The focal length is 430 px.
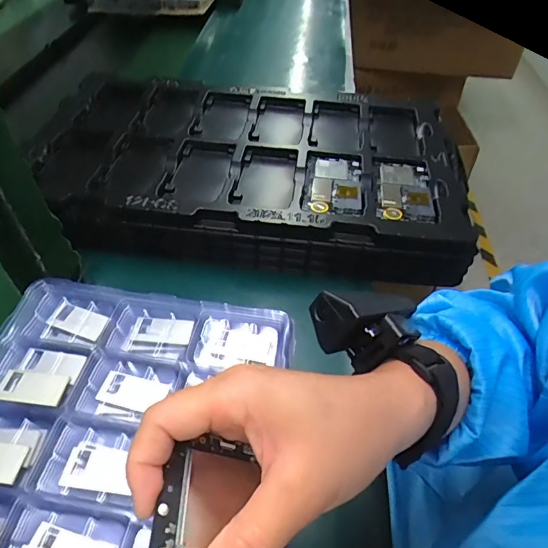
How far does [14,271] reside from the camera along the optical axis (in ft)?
1.297

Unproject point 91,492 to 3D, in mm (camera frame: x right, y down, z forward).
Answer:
(-103, 124, 242)

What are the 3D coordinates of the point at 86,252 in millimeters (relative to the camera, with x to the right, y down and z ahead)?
(-222, -25, 505)

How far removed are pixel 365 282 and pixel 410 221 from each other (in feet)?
0.287

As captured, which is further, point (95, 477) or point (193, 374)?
point (193, 374)

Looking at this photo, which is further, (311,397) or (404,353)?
(404,353)

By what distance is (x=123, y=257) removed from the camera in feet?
1.680

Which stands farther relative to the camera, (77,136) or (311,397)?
(77,136)

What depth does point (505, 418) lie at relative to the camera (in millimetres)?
258

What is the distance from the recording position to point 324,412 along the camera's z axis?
17.9cm

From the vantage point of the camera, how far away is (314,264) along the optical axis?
497mm

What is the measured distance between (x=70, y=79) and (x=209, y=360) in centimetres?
110.5

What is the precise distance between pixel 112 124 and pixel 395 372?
541mm

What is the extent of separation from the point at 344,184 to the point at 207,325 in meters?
0.289

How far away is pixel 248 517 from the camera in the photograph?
0.539 feet

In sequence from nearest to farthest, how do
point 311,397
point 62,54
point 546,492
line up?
1. point 311,397
2. point 546,492
3. point 62,54

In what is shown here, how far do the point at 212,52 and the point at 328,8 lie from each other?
0.393 metres

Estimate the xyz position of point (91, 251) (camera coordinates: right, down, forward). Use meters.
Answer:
(-0.217, -0.026, 0.505)

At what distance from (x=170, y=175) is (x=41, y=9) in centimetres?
163.2

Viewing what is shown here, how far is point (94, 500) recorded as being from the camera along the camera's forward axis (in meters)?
0.238

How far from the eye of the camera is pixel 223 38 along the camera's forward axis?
1242 mm

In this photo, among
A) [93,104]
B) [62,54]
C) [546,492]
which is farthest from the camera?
[62,54]

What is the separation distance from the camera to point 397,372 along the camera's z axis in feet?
0.727
